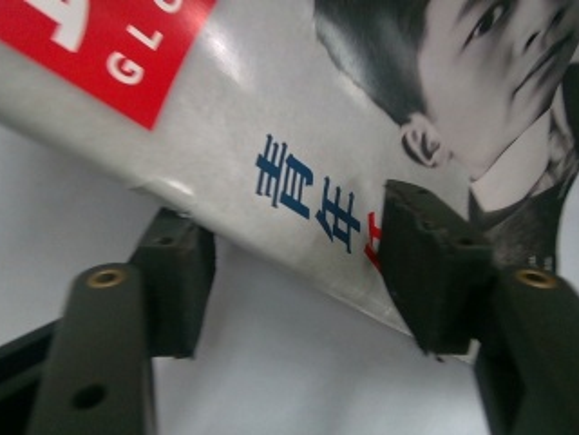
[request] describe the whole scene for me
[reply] A glossy printed item, which looks like a magazine or book, lies at an angle on a plain pale surface. It has a black-and-white portrait, a red block with white lettering and some Chinese characters. Two dark gripper fingers reach in from the bottom, and the right one covers part of the print.
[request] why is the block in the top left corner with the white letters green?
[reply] It's red, not green.
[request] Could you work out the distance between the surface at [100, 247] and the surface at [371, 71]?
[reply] 0.110 m.
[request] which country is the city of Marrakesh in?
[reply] Marrakesh is in Morocco.
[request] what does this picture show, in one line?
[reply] A wrist camera view of dark gripper fingers over a glossy printed cover with a black-and-white portrait and Chinese text.
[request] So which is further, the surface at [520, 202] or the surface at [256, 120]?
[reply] The surface at [520, 202].
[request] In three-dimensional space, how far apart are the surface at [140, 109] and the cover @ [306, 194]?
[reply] 0.046 m.
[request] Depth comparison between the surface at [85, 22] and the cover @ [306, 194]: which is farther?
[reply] The cover @ [306, 194].
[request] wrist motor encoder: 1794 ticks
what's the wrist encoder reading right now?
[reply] 1794 ticks
